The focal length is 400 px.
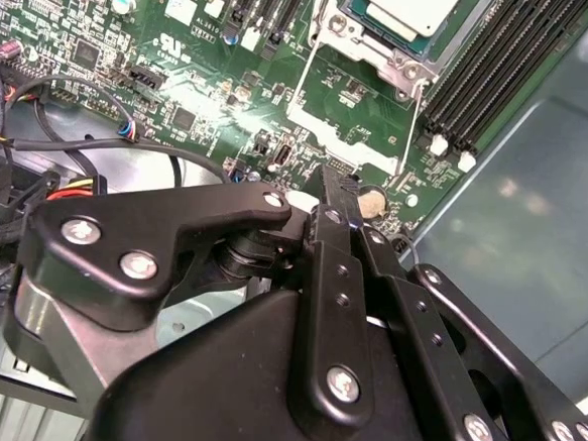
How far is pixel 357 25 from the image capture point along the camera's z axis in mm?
198

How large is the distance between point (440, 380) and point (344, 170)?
18.1 cm

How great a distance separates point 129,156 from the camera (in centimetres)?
25.6

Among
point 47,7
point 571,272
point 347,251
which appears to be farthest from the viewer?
point 47,7

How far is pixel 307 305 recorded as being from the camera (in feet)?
0.268

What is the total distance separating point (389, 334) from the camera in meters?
0.094

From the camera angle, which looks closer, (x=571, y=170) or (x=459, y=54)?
(x=571, y=170)

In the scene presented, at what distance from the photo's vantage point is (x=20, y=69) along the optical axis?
212mm

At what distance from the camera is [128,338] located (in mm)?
69

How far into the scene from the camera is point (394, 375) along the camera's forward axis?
3.20 inches

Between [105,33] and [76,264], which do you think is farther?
[105,33]

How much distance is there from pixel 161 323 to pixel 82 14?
0.529 ft

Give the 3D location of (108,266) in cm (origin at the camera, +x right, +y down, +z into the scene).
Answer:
(-3.1, 0.8, 6.7)

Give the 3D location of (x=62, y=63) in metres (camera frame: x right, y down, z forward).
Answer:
(-0.125, -0.085, 0.213)

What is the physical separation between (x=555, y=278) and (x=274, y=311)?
0.136 meters

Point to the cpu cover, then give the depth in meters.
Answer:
(381, 63), 0.202 meters

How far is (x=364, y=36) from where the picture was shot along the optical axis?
19.9 cm

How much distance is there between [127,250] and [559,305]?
15.9 cm
